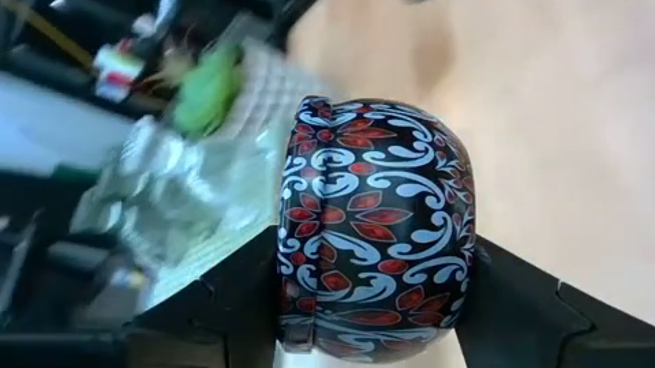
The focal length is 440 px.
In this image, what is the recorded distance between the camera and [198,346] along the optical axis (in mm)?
52

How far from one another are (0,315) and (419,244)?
3593 millimetres

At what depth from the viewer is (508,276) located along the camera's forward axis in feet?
0.26

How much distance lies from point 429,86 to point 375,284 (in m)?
0.37

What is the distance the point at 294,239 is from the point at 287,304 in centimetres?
1.4

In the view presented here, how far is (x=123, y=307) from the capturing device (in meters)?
3.59

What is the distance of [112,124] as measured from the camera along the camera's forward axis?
12.304 feet

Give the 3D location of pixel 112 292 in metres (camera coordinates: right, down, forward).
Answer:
(-1.766, 0.890, 3.619)

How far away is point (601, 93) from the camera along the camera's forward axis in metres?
0.29

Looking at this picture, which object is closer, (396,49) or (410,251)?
(410,251)

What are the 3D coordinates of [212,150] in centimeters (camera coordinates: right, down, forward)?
(-8.1, -2.4, 30.9)

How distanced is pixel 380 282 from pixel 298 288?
0.050 feet

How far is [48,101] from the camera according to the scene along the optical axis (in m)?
3.44

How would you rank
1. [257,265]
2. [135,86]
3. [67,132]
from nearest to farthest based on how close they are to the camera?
[257,265], [135,86], [67,132]

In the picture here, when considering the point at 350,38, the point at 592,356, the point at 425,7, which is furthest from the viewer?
the point at 350,38

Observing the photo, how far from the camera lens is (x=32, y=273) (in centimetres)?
297.6

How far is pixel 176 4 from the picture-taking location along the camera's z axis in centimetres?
227.8

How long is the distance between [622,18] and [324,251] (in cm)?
31.3

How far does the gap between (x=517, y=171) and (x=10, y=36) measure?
153.41 inches

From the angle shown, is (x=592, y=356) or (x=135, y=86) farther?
(x=135, y=86)

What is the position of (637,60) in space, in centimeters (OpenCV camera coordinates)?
(19.6, -7.8, 27.5)

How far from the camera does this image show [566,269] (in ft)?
0.90

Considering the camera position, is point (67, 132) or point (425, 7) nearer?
point (425, 7)
